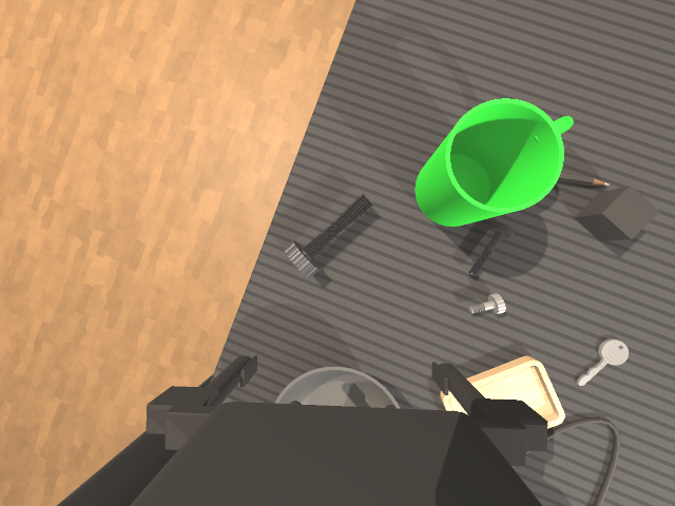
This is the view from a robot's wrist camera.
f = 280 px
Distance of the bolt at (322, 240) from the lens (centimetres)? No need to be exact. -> Around 27 cm
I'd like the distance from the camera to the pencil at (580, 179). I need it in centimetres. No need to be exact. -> Around 27 cm
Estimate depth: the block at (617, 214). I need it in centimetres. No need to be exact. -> Around 24 cm
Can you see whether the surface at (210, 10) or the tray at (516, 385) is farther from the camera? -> The surface at (210, 10)
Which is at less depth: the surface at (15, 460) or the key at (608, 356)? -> The key at (608, 356)
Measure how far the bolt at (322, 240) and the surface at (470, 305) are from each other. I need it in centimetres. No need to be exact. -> Around 16 cm
